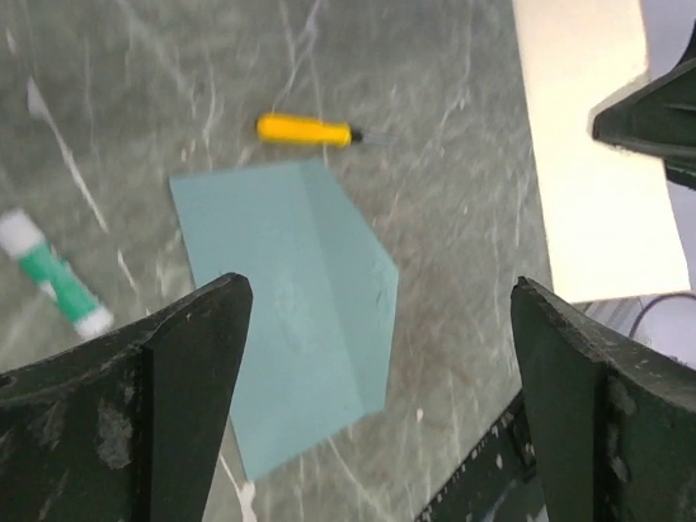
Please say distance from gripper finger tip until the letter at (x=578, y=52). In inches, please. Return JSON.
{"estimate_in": 6.4}
